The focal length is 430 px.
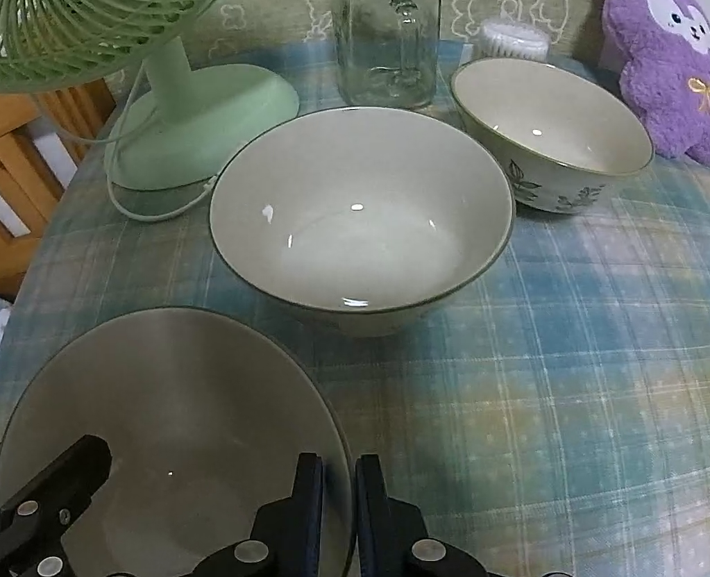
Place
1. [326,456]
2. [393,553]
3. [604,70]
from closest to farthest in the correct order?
1. [393,553]
2. [326,456]
3. [604,70]

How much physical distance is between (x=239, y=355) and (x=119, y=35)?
18.4 cm

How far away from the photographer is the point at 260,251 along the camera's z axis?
0.614ft

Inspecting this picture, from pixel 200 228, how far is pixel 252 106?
117 millimetres

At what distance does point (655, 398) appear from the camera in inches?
7.19

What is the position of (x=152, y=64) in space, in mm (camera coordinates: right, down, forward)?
(-145, -173, 262)

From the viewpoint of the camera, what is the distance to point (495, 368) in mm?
197

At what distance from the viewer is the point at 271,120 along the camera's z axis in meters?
0.308

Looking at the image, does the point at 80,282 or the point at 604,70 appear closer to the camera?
the point at 80,282

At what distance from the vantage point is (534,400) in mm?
187

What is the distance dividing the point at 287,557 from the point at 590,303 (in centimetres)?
21.4

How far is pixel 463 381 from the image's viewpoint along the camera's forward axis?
7.65 inches

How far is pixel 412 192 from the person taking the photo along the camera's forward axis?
0.212 meters

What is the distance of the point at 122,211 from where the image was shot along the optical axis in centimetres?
26.9

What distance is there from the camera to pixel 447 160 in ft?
0.640

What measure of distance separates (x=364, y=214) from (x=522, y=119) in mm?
136

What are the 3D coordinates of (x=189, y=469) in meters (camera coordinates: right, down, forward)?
(-0.063, 0.067, 0.143)

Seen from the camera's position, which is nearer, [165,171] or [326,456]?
[326,456]

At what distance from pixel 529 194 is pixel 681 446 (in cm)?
16.0

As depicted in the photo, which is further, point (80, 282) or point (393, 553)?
point (80, 282)

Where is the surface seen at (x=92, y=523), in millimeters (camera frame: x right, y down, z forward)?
(-98, 83, 118)

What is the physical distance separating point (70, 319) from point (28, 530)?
18.6 centimetres

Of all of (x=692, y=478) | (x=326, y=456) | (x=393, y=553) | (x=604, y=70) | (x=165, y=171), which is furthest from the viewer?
(x=604, y=70)
